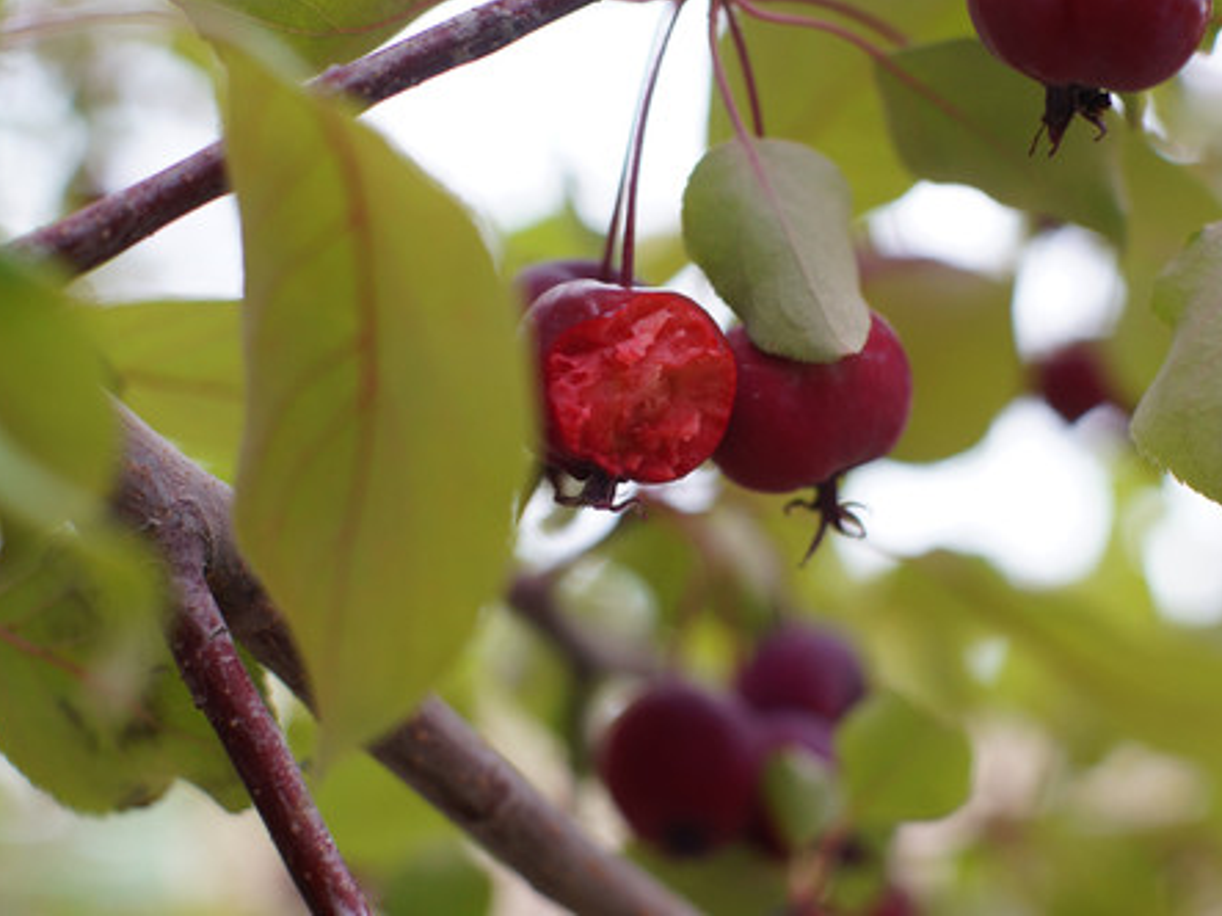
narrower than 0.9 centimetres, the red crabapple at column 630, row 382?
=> No
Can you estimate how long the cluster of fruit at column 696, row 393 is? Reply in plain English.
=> It's about 3.9 centimetres long.
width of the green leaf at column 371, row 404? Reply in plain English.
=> Approximately 2.3 centimetres.
